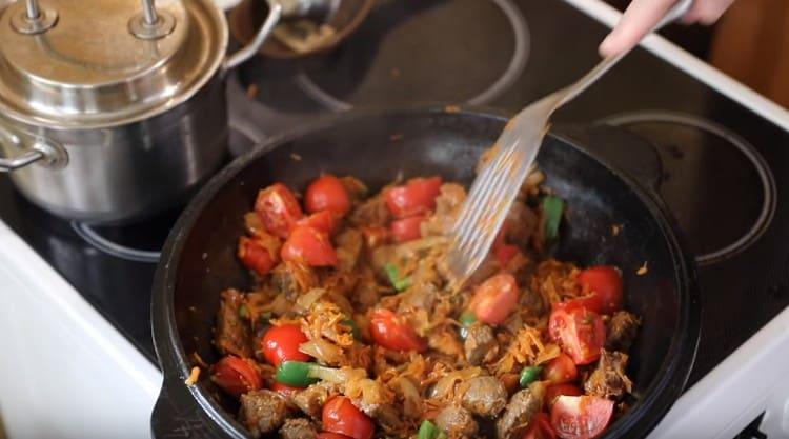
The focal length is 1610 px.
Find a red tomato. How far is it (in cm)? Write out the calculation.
Position in the image: (578, 333)
Edge pixels: (553, 310), (599, 353)
Span in pixels = sqrt((599 - 553)**2 + (353 - 310)**2) = 63 px
Actual span ~ 3.5 cm
Distance = focal length * actual span / span in pixels = 1610 * 3.5 / 63 = 89.4 cm
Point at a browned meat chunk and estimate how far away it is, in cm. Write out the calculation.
Position in the image: (233, 326)
Edge pixels: (228, 290), (237, 355)
Span in pixels = sqrt((237 - 228)**2 + (355 - 290)**2) = 66 px
Actual span ~ 3.8 cm
Distance = focal length * actual span / span in pixels = 1610 * 3.8 / 66 = 92.7 cm
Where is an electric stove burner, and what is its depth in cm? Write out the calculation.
Position in the image: (708, 181)
Edge pixels: (653, 112), (754, 240)
Span in pixels = sqrt((754 - 653)**2 + (240 - 112)**2) = 163 px
Actual span ~ 10.5 cm
Distance = focal length * actual span / span in pixels = 1610 * 10.5 / 163 = 103.7 cm
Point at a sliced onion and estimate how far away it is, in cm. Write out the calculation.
Position in the image: (453, 380)
Edge pixels: (430, 394), (479, 367)
Span in pixels = sqrt((479 - 430)**2 + (394 - 367)**2) = 56 px
Actual span ~ 3.0 cm
Distance = focal length * actual span / span in pixels = 1610 * 3.0 / 56 = 86.2 cm
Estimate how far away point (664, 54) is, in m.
1.13
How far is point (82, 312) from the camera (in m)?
0.94
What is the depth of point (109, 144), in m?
0.93
